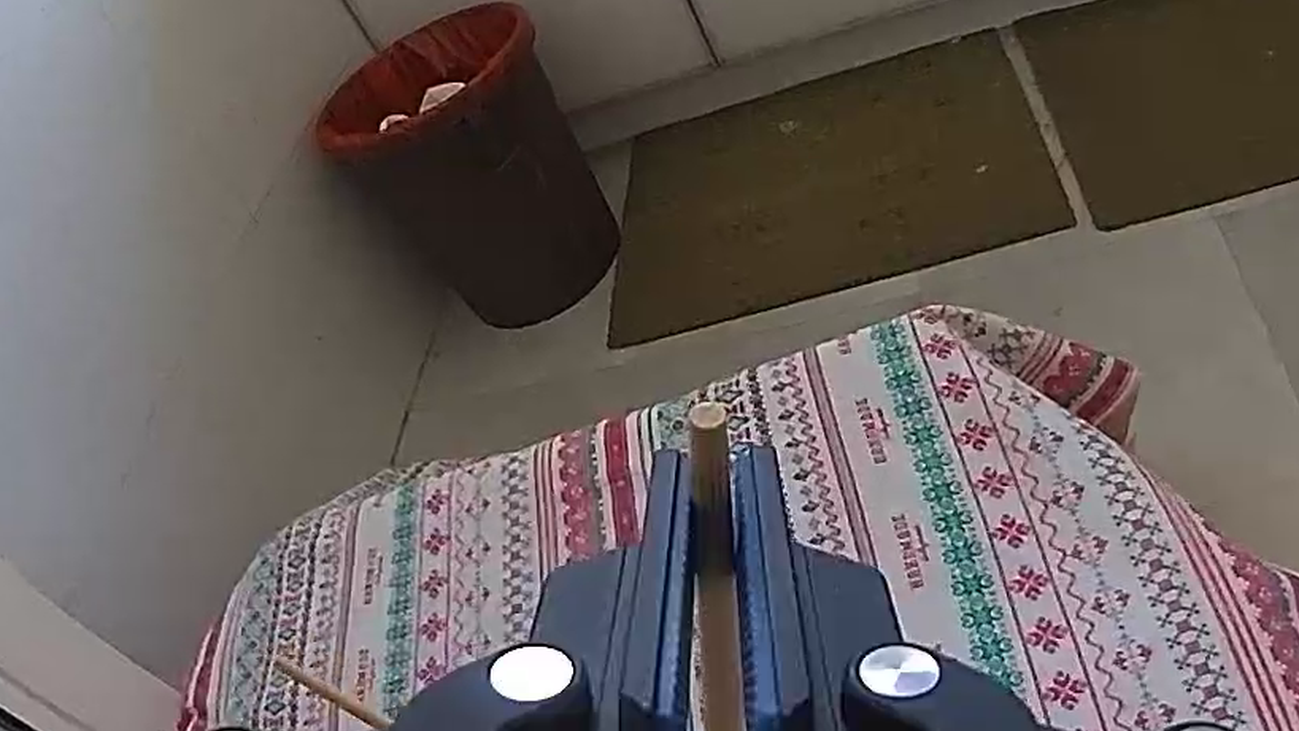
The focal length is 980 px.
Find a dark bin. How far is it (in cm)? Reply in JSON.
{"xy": [489, 186], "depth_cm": 99.3}
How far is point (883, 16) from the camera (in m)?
1.162
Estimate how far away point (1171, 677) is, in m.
0.345
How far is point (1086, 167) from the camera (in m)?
0.959
